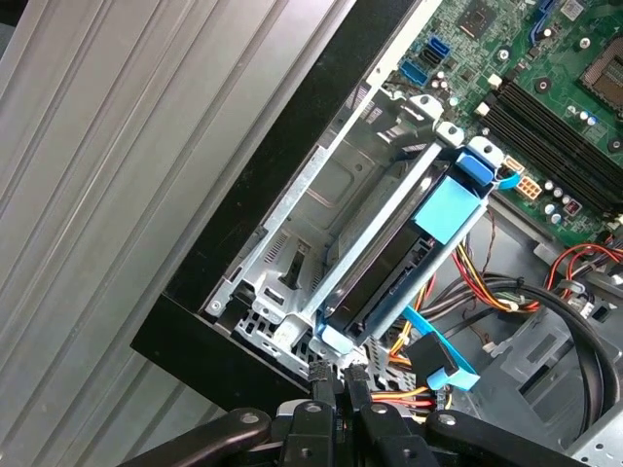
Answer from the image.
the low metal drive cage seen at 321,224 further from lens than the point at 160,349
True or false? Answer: true
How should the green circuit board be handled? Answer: It should be held by its edges, with precautions taken against static discharge.
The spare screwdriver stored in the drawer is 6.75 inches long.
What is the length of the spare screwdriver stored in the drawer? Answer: The spare screwdriver is 6.75 inches long.
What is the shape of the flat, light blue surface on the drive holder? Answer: Rectangular
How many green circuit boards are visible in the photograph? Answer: One
